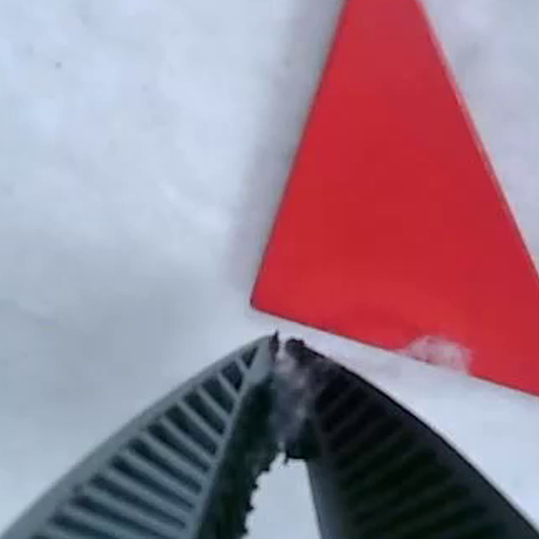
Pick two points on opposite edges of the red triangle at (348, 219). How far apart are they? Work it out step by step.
Real size ≈ 4.4 cm
Edge pixels: (262, 257), (487, 160)
Size in pixels = √((487 - 262)² + (257 - 160)²) = 245 px
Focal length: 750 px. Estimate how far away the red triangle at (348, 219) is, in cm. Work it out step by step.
Distance = focal length × real size / size in pixels = 750 × 4.4 / 245 = 13.5 cm
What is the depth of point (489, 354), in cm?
14.4
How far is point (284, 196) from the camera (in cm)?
13.4
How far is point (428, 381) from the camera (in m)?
0.151
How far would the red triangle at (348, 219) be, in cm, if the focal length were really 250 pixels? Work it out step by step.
Distance = focal length × real size / size in pixels = 250 × 4.4 / 245 = 4.5 cm
